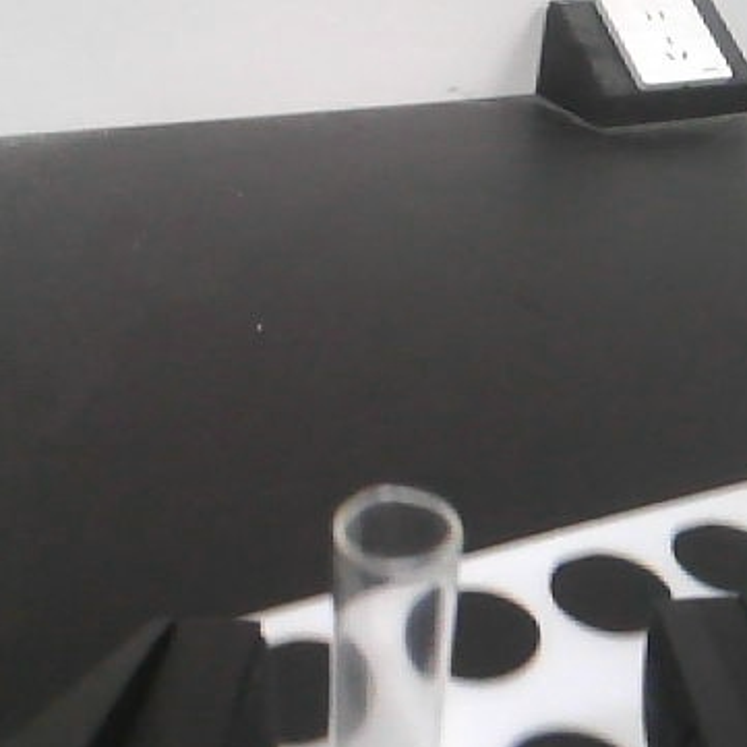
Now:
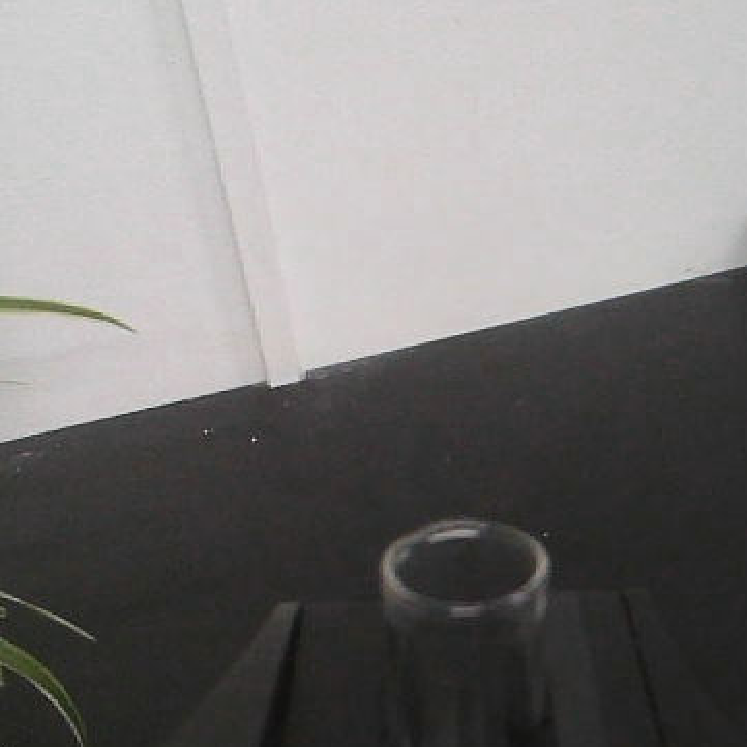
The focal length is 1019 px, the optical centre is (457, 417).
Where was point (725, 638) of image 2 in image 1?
[478, 443]
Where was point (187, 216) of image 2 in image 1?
out of view
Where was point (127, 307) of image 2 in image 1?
out of view
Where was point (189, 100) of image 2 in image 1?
out of view
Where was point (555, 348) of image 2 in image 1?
[290, 147]
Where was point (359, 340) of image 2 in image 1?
[31, 110]
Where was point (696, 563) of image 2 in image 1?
[446, 365]
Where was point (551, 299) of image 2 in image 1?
[289, 96]
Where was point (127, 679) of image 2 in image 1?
out of view
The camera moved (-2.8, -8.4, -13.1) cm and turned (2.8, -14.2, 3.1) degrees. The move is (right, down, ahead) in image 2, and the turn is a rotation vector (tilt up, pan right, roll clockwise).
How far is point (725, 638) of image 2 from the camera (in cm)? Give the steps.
Same point in image 1: (478, 443)
Lens distortion: small
Without the rotation = (478, 443) rotated by (-2.8, 14.2, -3.1) degrees = (740, 487)
Disparity in y = 487 - 638 = -151 px
Pixels from centre = 487 - 417 = 70 px
Depth = (focal length * move down - pixels from centre * move ahead) / disparity = (1019 * (-8.4) - 70 * (-13.1)) / (-151) = (-8559.6 - (-917)) / (-151) = -7642.6 / (-151) = 50.6 cm
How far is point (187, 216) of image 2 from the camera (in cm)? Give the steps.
Same point in image 1: out of view, so can't triangulate
Depth by eye: about 72.4 cm
